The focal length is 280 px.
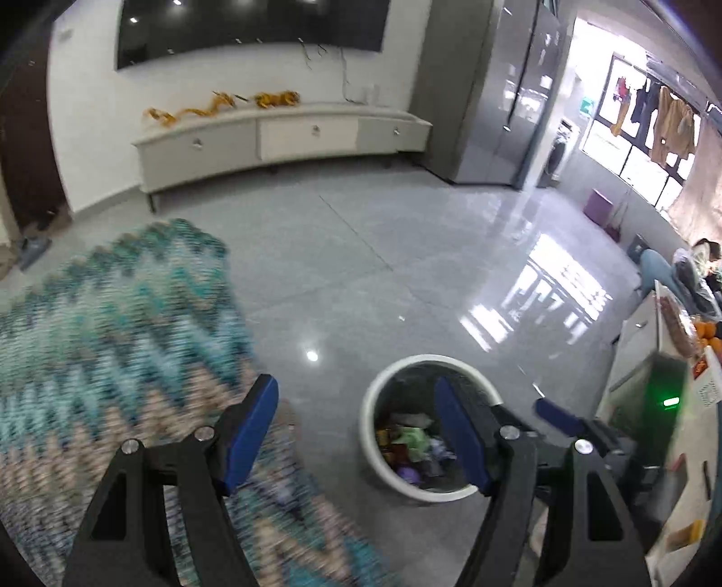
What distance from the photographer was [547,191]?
2591 millimetres

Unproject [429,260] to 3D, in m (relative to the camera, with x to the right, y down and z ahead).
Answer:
(0.296, -0.178, 1.100)

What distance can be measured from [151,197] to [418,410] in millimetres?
1481

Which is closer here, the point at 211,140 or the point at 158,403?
the point at 158,403

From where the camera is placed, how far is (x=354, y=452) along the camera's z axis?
570mm

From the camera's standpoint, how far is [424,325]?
0.86 metres

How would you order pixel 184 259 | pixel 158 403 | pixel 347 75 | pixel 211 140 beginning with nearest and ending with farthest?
pixel 158 403
pixel 184 259
pixel 211 140
pixel 347 75

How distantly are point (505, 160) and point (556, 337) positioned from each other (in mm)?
1597

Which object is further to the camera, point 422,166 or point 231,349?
point 422,166

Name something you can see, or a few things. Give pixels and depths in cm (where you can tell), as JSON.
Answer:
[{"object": "grey tiled floor", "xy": [315, 279], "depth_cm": 92.2}, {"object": "big black wall-mounted screen", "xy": [252, 28]}]

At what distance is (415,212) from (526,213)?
1.11 m

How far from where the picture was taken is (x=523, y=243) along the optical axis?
1.41 metres

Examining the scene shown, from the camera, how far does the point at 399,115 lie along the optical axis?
151.3 centimetres

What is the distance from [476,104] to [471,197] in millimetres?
663

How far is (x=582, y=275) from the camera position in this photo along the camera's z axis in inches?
53.07

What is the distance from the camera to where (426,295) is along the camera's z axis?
37.65 inches

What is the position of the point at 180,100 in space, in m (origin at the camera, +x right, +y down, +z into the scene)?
(-0.909, -1.053, 0.915)

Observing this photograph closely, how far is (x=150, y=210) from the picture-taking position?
42.92 inches
